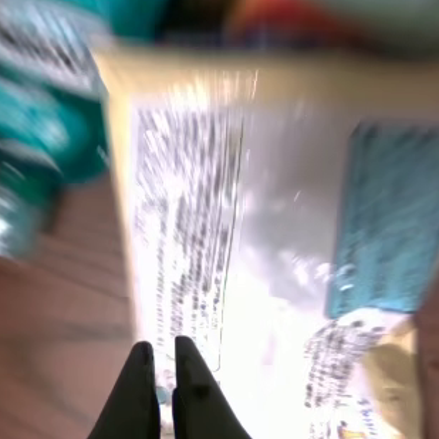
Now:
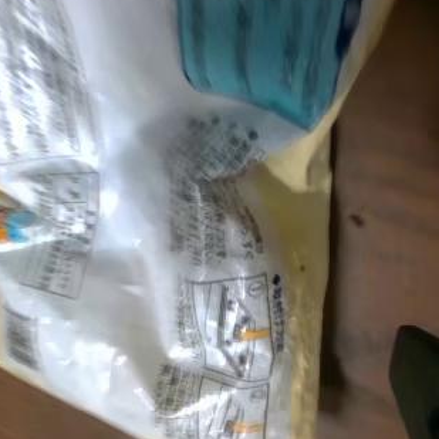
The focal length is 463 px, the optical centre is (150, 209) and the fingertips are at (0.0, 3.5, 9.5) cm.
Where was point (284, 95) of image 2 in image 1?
[404, 299]
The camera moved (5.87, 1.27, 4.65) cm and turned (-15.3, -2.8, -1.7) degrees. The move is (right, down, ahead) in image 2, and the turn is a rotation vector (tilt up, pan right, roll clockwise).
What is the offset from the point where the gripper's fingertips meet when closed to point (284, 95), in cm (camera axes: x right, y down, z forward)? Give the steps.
In image 1: (404, 299)
Lens distortion: small
Without the rotation = (404, 299) rotated by (15.3, 2.8, 1.7) degrees = (428, 183)
Shift in x = 428 - 284 = 144 px
Pixels from centre = 428 - 150 = 278 px
Depth = (focal length · move right - pixels from centre · move ahead) / shift = (463 · 5.87 - 278 · 4.65) / 144 = (2717.81 - 1292.7) / 144 = 1425.11 / 144 = 9.9 cm
Right of the camera = (x - centre x) · depth / focal length = (284 - 150) · 9.9 / 463 = 2.9 cm
Down from the camera = (y - centre y) · depth / focal length = (95 - 209) · 9.9 / 463 = -2.4 cm
Offset = (right, down, depth) - fingertips = (2.9, -2.4, 9.9) - (0.0, 3.5, 9.5) = (2.9, -5.9, 0.4) cm
Is that point where the fingertips would close? no
